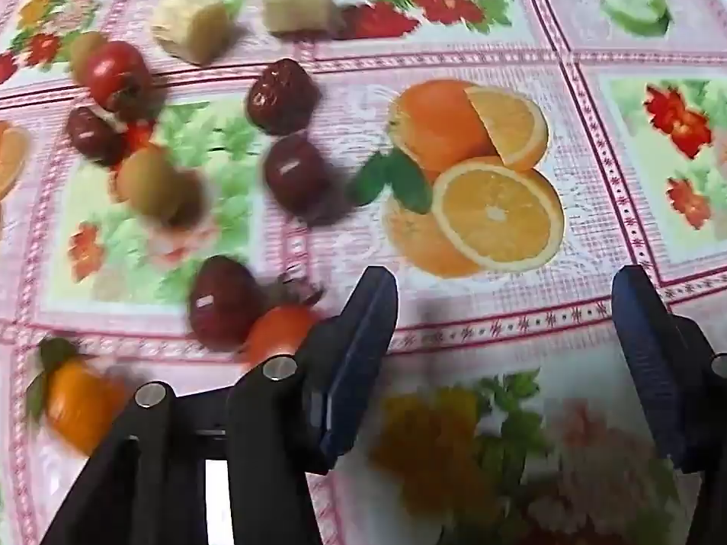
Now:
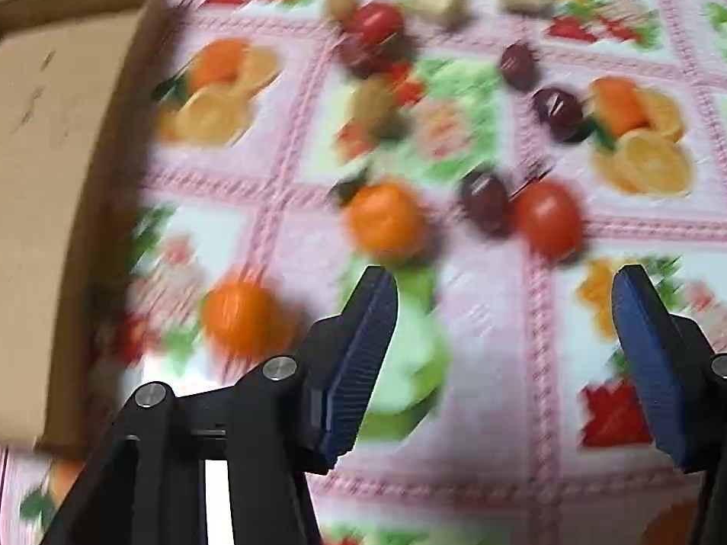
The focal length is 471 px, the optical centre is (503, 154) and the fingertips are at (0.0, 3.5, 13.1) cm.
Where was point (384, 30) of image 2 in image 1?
[113, 81]
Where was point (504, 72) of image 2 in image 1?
[255, 111]
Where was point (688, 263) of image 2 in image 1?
[555, 376]
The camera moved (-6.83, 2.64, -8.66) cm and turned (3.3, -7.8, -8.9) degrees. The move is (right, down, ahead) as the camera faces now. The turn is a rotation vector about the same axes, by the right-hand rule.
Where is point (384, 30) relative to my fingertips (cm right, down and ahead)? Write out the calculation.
Match in image 1: (113, 81)
Lens distortion: too large to triangulate
Depth ~ 24.8 cm
Right of the camera ~ -6.6 cm
Down from the camera ~ -6.8 cm
From the fingertips = (right, down, depth) - fingertips = (-6.6, -6.8, 24.8) - (0.0, 3.5, 13.1) = (-6.6, -10.3, 11.7) cm
Between the fingers? no
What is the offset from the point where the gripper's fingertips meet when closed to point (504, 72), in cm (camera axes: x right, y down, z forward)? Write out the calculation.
Match in image 1: (255, 111)
Lens distortion: too large to triangulate
Depth ~ 25.9 cm
Right of the camera = (x - centre x) * depth / focal length = (504 - 503) * 25.9 / 471 = 0.1 cm
Down from the camera = (y - centre y) * depth / focal length = (72 - 154) * 25.9 / 471 = -4.5 cm
From the fingertips = (right, down, depth) - fingertips = (0.1, -4.5, 25.9) - (0.0, 3.5, 13.1) = (0.1, -8.0, 12.8) cm
Between the fingers? no
